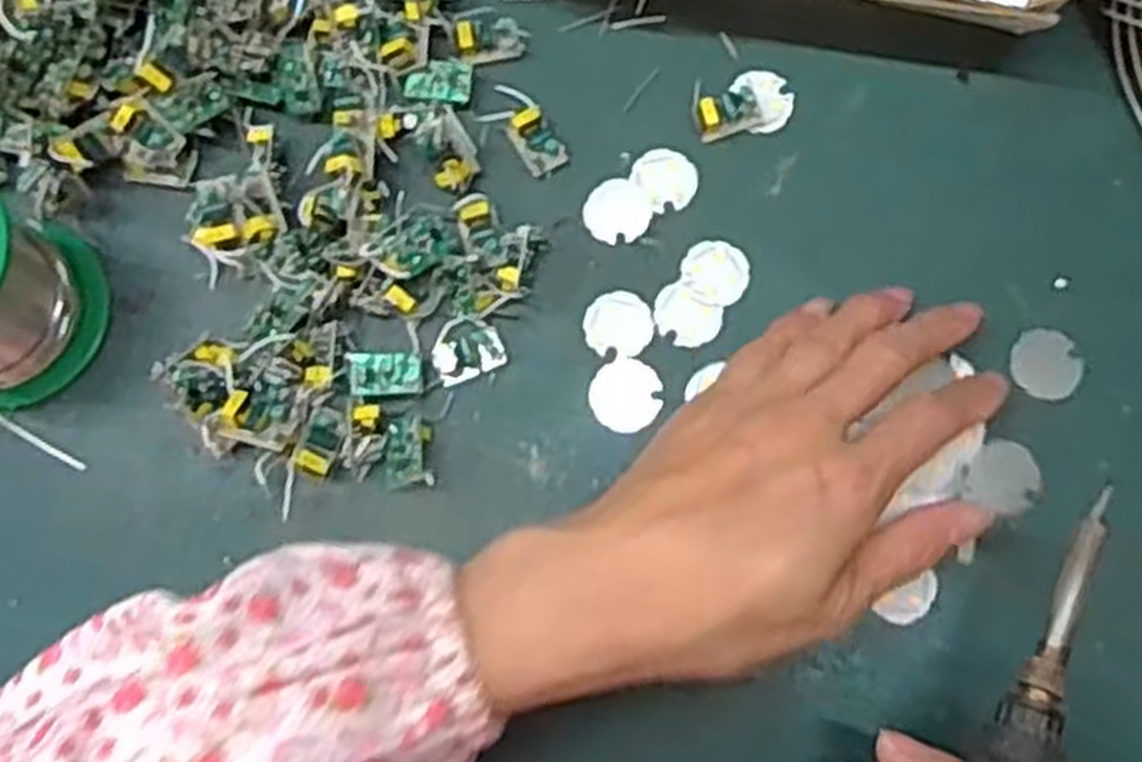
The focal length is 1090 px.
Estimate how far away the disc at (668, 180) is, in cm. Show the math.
Edge pixels: (644, 152), (689, 204)
Physical size: about 2.6 cm
Apparent size = sqrt((689 - 644)^2 + (204 - 152)^2) = 69 px
Distance = focal length * physical size / apparent size = 1090 * 2.6 / 69 = 41.1 cm
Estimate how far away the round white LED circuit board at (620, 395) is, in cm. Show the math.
Edge pixels: (625, 356), (625, 435)
Physical size: about 2.8 cm
Apparent size = 435 - 356 = 79 px
Distance = focal length * physical size / apparent size = 1090 * 2.8 / 79 = 38.6 cm
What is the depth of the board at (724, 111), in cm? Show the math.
Edge pixels: (695, 121), (759, 107)
Physical size: about 2.5 cm
Apparent size = sqrt((759 - 695)^2 + (121 - 107)^2) = 66 px
Distance = focal length * physical size / apparent size = 1090 * 2.5 / 66 = 41.3 cm
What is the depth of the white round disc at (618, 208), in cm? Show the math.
Edge pixels: (582, 212), (655, 212)
Physical size: about 2.7 cm
Apparent size = 655 - 582 = 73 px
Distance = focal length * physical size / apparent size = 1090 * 2.7 / 73 = 40.3 cm
